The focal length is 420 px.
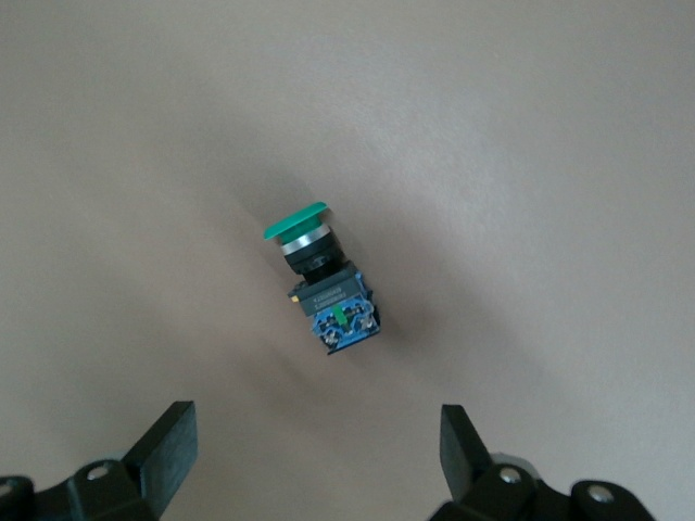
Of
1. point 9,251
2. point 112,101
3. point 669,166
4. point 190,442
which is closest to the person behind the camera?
point 190,442

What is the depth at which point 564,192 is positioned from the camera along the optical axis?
0.226 m

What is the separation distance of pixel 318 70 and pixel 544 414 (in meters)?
0.236

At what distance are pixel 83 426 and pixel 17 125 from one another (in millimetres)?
198

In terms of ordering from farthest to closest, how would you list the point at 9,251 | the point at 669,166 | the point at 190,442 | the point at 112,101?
the point at 9,251
the point at 112,101
the point at 669,166
the point at 190,442

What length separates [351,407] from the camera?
10.19 inches

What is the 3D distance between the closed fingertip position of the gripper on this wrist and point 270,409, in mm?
114

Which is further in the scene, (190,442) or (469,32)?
(469,32)

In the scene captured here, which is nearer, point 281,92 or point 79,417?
point 281,92

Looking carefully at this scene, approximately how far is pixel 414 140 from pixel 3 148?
25.1 centimetres

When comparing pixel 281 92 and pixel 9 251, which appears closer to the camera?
pixel 281 92

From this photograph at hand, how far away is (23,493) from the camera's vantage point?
10.0cm

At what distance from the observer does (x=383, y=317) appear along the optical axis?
0.813 ft

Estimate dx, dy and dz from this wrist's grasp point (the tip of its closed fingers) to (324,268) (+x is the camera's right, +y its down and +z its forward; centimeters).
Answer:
(-0.3, -5.6, 5.5)

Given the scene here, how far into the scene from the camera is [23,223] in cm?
26.4

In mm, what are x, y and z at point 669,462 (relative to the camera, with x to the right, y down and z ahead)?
(185, 117, 242)

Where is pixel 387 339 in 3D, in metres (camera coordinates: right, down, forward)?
(0.022, 0.046, 0.250)

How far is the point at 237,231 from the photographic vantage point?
9.83 inches

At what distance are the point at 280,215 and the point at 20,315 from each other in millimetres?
190

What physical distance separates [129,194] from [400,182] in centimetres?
16.3

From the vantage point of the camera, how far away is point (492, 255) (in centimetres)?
23.5

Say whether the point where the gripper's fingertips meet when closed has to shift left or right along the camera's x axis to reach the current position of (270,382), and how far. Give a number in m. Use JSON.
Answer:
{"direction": "left", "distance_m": 0.039}

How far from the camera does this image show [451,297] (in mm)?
242

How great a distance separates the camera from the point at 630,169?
221 millimetres

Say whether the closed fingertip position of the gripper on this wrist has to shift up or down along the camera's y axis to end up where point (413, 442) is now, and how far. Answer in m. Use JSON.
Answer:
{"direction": "down", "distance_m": 0.051}

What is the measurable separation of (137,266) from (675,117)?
12.34 inches

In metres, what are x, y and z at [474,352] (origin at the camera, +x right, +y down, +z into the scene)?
(0.072, 0.053, 0.245)
